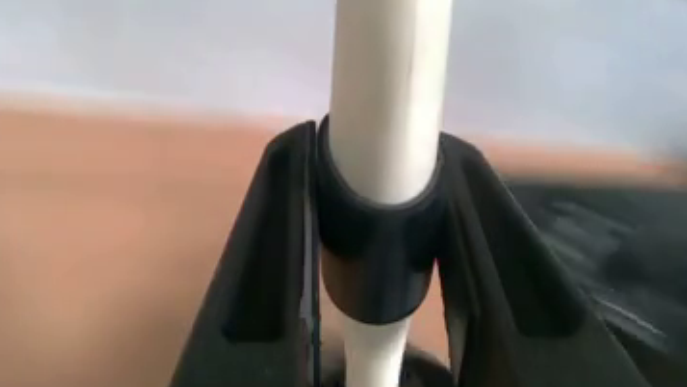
1. How far is the spot at (x=158, y=168) from me, looking through this camera? I need it in cm. Answer in a sentence.
I'd say 67.6 cm.
2. Determine whether the spot at (x=87, y=314) is positioned at a distance of less than 100 cm from the camera.
Yes
3. If I drew a straight line from the spot at (x=158, y=168) to the spot at (x=618, y=307), how long would it be? I need it in cm. Tell me briefly.
Best guess: 58.9 cm.
4. What's the length of the vector from the spot at (x=102, y=181) to the spot at (x=54, y=162)? I need it in cm. Tell me briefly.
Around 5.2 cm.
5. From the camera, how far is the spot at (x=618, y=307)? I need it in cm. Tell me briefly.
Approximately 79.2 cm.
6. Less than 40 cm between the lens and the spot at (x=131, y=345)?
No
